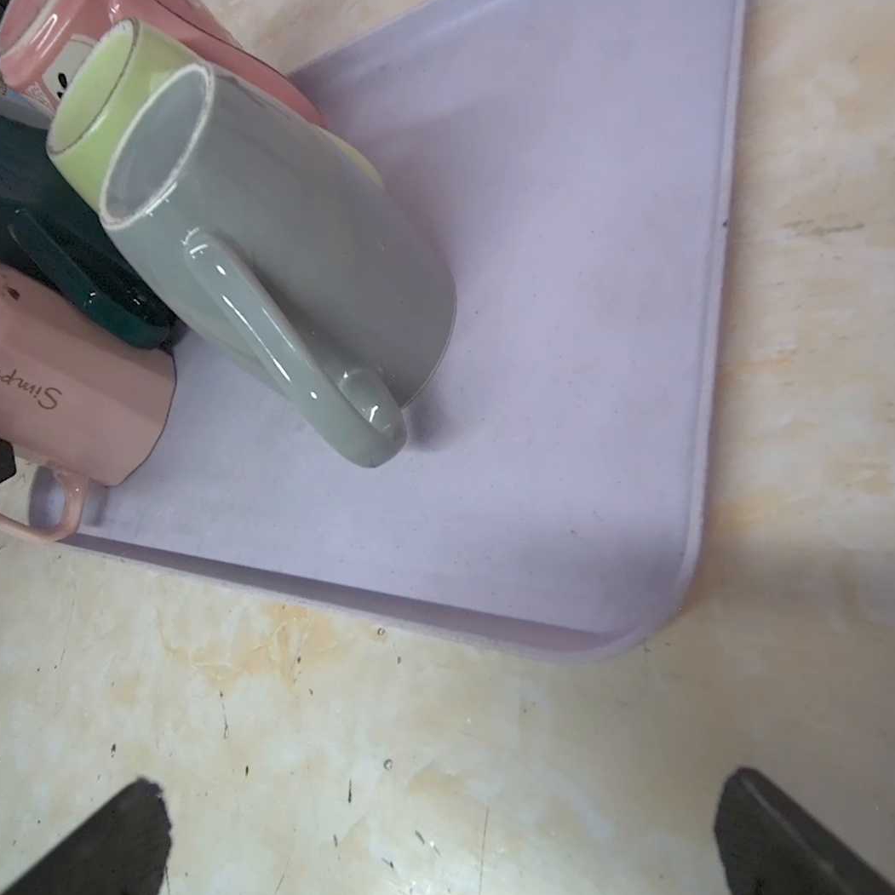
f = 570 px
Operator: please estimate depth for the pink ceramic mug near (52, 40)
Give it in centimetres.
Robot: ~23.4 centimetres
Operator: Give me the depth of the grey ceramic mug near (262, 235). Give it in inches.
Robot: ~6.4 inches
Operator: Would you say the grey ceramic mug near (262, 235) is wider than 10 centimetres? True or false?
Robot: false
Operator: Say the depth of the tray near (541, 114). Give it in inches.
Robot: ~9.2 inches
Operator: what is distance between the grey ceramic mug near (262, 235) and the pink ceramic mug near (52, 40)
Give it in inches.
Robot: ~6.6 inches
